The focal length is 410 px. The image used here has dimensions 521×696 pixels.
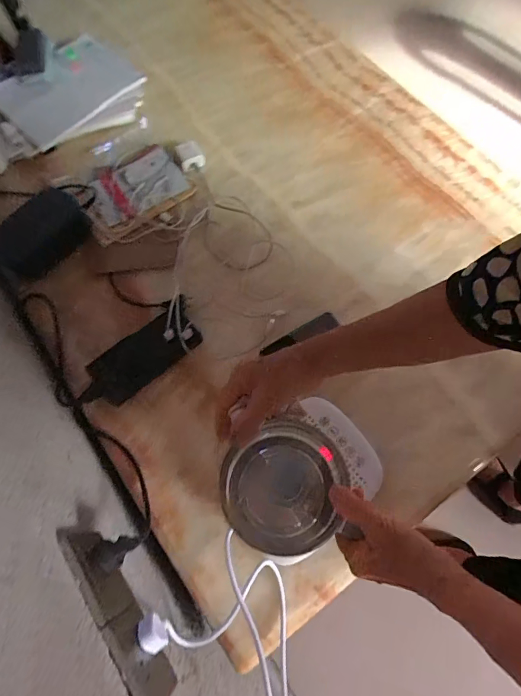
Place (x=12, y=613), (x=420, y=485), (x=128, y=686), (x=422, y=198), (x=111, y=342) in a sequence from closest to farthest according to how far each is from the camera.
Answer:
1. (x=12, y=613)
2. (x=128, y=686)
3. (x=420, y=485)
4. (x=111, y=342)
5. (x=422, y=198)

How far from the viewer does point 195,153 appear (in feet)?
2.541

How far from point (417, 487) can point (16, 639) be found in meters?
0.533

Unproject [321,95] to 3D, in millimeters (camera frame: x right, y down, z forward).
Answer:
(124, -516, 841)

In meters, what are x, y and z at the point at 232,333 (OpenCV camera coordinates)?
(-0.045, -0.023, 0.661)

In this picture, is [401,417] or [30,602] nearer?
[30,602]

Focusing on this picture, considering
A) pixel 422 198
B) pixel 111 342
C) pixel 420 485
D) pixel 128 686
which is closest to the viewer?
pixel 128 686

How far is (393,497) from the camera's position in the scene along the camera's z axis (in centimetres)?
62.1

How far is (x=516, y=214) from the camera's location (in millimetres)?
738

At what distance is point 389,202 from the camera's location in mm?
763

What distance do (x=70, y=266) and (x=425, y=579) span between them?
68.5 cm

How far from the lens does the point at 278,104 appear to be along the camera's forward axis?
0.840 meters

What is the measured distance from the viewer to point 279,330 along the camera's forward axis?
2.181ft

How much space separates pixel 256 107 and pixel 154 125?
211 millimetres

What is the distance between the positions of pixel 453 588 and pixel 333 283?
477mm

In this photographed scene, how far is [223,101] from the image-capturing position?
0.819 m

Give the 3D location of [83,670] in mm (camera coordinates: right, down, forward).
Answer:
(-133, 242, 308)

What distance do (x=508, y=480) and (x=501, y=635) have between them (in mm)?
775

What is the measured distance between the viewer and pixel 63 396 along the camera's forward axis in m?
0.644

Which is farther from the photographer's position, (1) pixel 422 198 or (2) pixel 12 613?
(1) pixel 422 198

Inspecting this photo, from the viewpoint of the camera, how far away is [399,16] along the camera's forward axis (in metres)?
1.556

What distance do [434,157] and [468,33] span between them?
1168mm

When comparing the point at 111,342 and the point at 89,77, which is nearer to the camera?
the point at 111,342
